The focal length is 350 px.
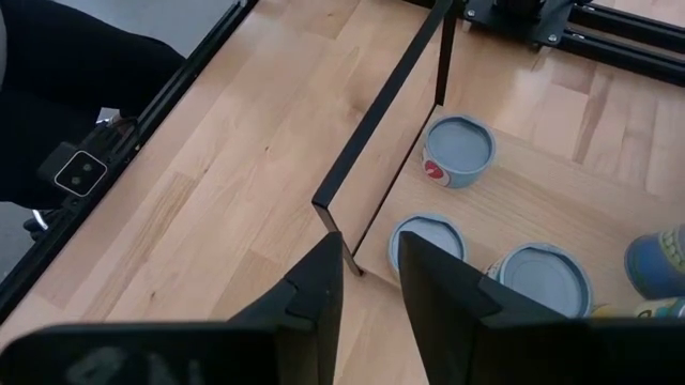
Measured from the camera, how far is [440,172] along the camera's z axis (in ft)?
1.06

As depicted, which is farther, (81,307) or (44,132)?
(44,132)

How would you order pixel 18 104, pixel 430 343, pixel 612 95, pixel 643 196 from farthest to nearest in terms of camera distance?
1. pixel 18 104
2. pixel 612 95
3. pixel 643 196
4. pixel 430 343

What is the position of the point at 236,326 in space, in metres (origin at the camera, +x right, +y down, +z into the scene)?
(-0.010, 0.013, 0.033)

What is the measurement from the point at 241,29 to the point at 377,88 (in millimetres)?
217

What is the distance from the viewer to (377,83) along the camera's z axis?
1.431 ft

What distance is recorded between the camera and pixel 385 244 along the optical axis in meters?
0.32

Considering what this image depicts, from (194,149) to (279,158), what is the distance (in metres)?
0.11

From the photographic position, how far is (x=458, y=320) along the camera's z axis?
64 millimetres

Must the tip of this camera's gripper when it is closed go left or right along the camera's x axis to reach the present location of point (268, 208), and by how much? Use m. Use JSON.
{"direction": "left", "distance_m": 0.092}

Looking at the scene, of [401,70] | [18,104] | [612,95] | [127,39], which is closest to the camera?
[401,70]

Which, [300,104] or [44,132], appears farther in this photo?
[44,132]

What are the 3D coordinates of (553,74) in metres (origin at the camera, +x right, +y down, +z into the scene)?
(0.268, -0.150, 0.430)

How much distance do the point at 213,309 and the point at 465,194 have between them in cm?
27.5

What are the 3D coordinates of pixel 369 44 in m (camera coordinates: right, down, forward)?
(0.038, -0.200, 0.460)

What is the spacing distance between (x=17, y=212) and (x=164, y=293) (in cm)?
125.9

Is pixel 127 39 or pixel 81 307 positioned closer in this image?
pixel 81 307

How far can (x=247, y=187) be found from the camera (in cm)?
39.1

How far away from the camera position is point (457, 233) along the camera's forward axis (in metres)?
0.29

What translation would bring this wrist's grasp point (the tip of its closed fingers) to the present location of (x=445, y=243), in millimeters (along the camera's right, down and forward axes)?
(78, 25, 183)

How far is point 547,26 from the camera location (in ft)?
1.41

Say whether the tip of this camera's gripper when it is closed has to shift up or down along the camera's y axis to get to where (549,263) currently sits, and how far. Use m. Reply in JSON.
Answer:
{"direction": "down", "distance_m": 0.035}

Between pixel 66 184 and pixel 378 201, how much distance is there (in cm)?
33.1

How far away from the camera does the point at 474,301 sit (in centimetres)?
6.3

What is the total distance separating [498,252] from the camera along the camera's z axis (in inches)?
12.27

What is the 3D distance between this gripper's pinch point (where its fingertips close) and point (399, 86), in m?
0.14

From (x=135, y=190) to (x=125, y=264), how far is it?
86mm
